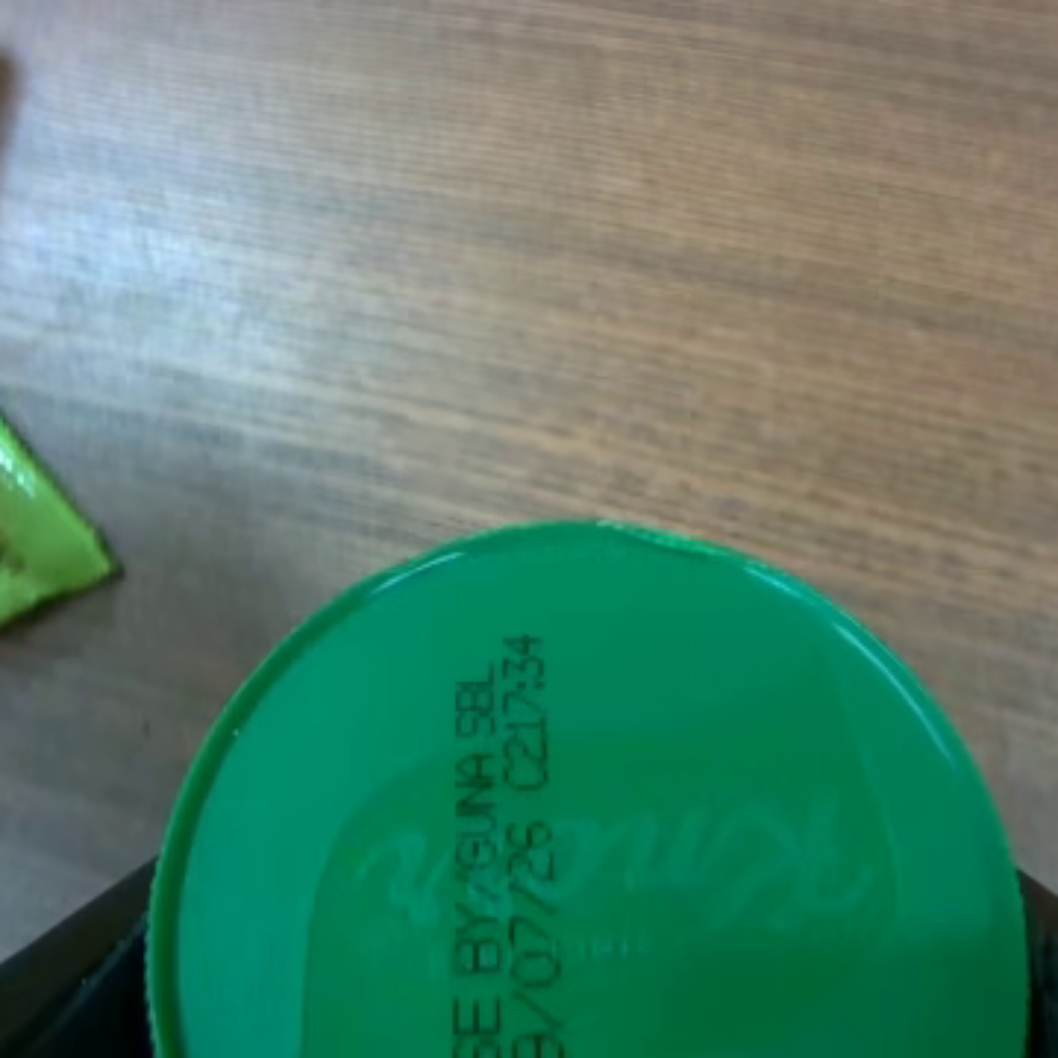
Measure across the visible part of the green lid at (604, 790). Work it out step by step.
Real size ≈ 5.9 cm
Endpoints: (183, 790), (983, 790)
Size in the image = 983 - 183 = 800 px
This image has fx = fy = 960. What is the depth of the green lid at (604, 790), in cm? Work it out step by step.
Depth = focal length · real size / size in the image = 960 · 5.9 / 800 = 7.1 cm
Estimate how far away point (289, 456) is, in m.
0.198
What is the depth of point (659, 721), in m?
0.071
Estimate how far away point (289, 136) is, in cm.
21.3
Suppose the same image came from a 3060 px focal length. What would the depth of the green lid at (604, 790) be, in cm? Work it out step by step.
Depth = focal length · real size / size in the image = 3060 · 5.9 / 800 = 22.6 cm
